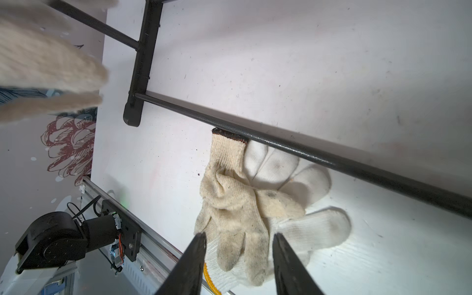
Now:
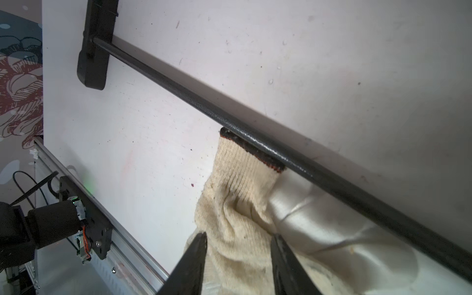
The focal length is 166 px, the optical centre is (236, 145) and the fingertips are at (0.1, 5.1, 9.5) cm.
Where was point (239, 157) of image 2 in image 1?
[224, 144]
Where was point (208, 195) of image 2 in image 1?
[208, 175]
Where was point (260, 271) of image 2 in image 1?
[240, 209]
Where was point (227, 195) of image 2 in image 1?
[218, 168]
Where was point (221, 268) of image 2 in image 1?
[217, 218]
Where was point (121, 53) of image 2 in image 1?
[151, 99]
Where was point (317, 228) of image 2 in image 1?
[272, 174]
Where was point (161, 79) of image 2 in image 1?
[176, 108]
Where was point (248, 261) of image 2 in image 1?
[232, 203]
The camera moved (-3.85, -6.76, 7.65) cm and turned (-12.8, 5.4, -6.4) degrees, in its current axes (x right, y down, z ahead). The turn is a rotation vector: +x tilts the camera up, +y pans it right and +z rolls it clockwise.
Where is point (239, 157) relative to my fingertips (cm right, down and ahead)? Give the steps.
Match in image 1: (224, 144)
Lens distortion: small
With the camera's turn undone = (224, 144) rotated by (12.8, -5.4, 6.4) degrees = (210, 104)
Parallax in y = 104 - 157 = -53 px
Pixels from centre = 104 - 145 = -41 px
Depth = (focal length · move down - pixels from centre · move ahead) / parallax = (166 · (-6.76) - (-41) · 7.65) / (-53) = (-1122.16 - (-313.65)) / (-53) = -808.51 / (-53) = 15.3 cm
Right of the camera = (x - centre x) · depth / focal length = (239 - 236) · 15.3 / 166 = 0.3 cm
Down from the camera = (y - centre y) · depth / focal length = (157 - 145) · 15.3 / 166 = 1.1 cm
From the fingertips = (right, down, depth) - fingertips = (0.3, 1.1, 15.3) - (0.1, 5.1, 9.5) = (0.2, -4.0, 5.8) cm
Between the fingers? no
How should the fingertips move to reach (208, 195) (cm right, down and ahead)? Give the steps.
Match in image 1: (208, 175)
Lens distortion: small
With the camera's turn undone = (208, 175) rotated by (12.8, -5.4, 6.4) degrees = (191, 134)
Parallax in y = 134 - 195 = -61 px
Pixels from centre = 134 - 145 = -11 px
Depth = (focal length · move down - pixels from centre · move ahead) / parallax = (166 · (-6.76) - (-11) · 7.65) / (-61) = (-1122.16 - (-84.15)) / (-61) = -1038.01 / (-61) = 17.0 cm
Right of the camera ≈ -2.9 cm
Down from the camera ≈ 4.7 cm
From the fingertips = (right, down, depth) - fingertips = (-2.9, 4.7, 17.0) - (0.1, 5.1, 9.5) = (-3.0, -0.4, 7.5) cm
Between the fingers? no
